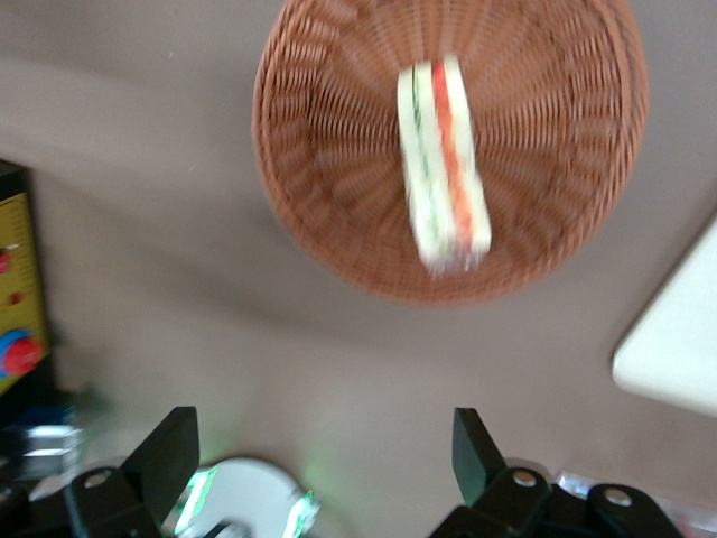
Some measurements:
So how far away from us is point (205, 161) in this picture? 42.3 cm
Is point (615, 49) further away from the camera than point (267, 352)? Yes or no? No
Which is closer to the camera if you compare point (500, 240) and point (199, 281)? Point (500, 240)
For this image, determine the depth of point (211, 87). 38.8 cm
Kindly provide the distance between point (199, 281) and point (500, 240). 32.9 cm
Please determine how far apart point (615, 49) and point (267, 352) are. 45.1 cm
How far back from the lens is point (240, 294)? 49.7 cm
I'm wondering how far point (240, 294) is from point (211, 87). 21.9 cm
